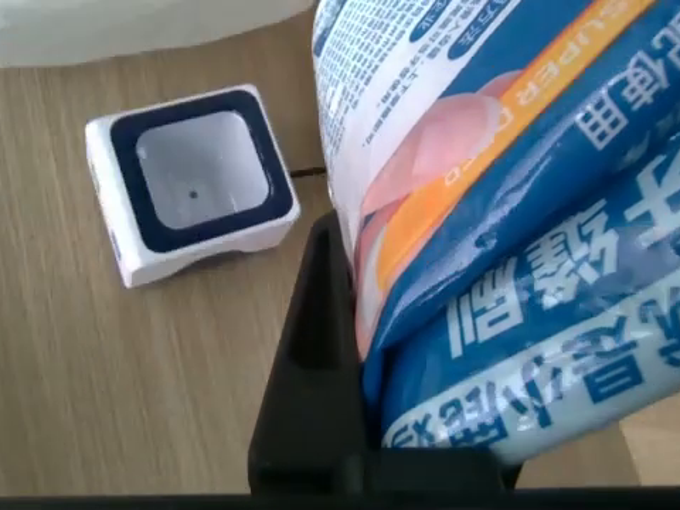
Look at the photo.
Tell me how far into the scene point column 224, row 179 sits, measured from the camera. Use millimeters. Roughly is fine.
252 millimetres or so.

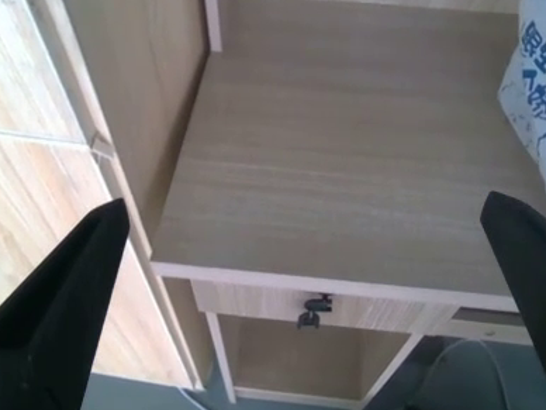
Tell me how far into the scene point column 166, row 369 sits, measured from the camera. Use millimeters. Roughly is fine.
899 millimetres or so.

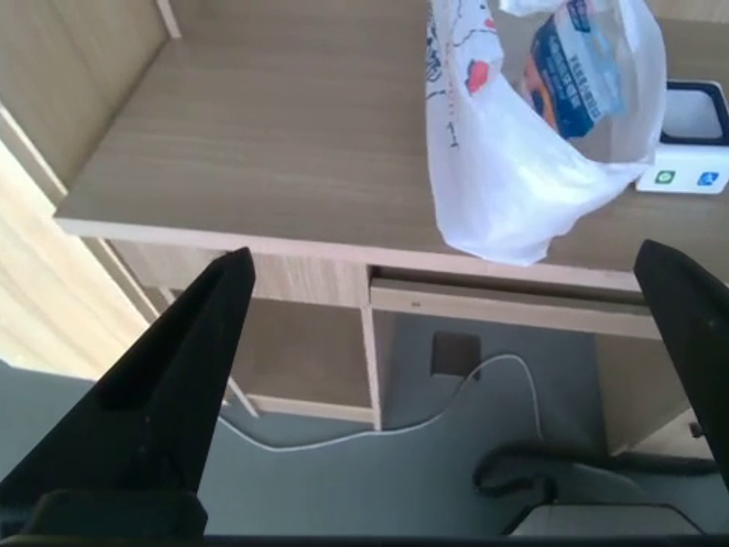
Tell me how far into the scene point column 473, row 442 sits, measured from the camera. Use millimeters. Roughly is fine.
1063 millimetres or so.

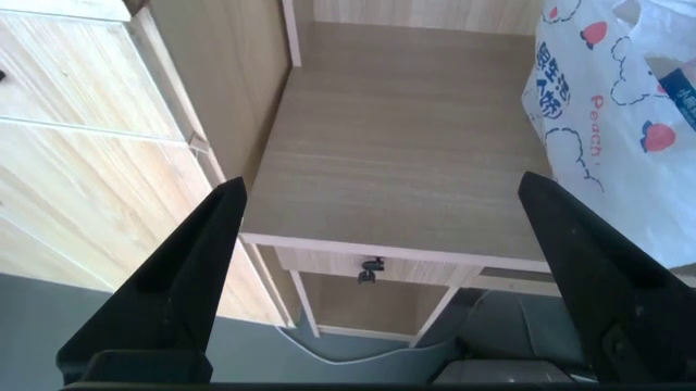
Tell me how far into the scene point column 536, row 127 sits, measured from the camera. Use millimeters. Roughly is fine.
523 millimetres or so.

